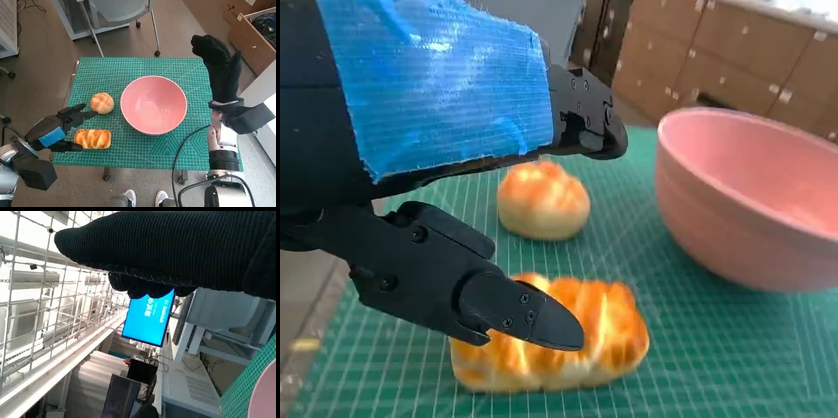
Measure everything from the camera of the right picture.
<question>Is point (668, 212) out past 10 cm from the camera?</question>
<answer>yes</answer>
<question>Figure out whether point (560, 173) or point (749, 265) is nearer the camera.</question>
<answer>point (749, 265)</answer>
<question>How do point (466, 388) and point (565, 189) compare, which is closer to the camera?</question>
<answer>point (466, 388)</answer>
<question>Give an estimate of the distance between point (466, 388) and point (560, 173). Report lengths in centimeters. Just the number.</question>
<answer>17.3</answer>
